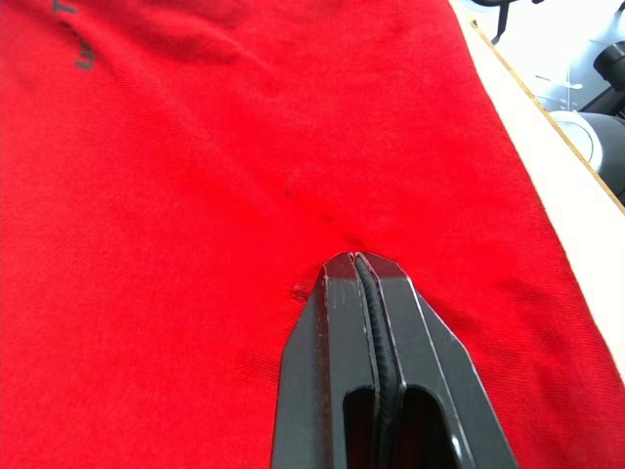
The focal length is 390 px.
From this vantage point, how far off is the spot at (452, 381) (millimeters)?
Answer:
Approximately 58 millimeters
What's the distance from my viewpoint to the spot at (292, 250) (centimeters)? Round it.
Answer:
Approximately 10 centimeters
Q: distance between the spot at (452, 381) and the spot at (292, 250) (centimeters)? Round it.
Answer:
Approximately 5 centimeters
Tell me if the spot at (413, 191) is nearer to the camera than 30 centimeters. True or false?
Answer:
True
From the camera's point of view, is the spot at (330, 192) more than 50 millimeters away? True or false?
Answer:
True
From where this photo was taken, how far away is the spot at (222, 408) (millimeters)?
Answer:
Approximately 85 millimeters
